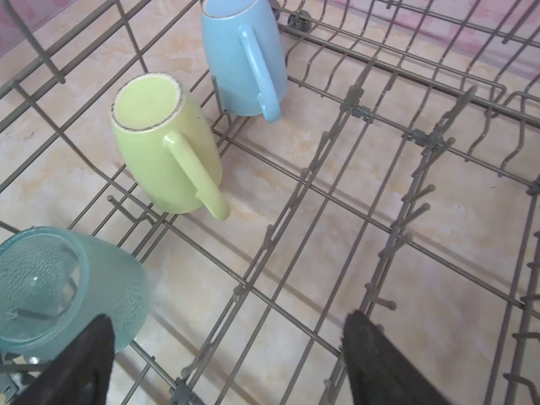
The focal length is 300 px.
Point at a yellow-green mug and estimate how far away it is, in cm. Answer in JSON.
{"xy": [165, 141], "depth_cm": 21.4}
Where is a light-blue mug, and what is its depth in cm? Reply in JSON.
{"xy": [245, 56], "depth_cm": 27.4}
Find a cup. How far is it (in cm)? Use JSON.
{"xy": [55, 278], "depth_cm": 17.8}
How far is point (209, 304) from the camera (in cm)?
28.8
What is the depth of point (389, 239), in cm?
28.1
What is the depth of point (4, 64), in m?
0.471
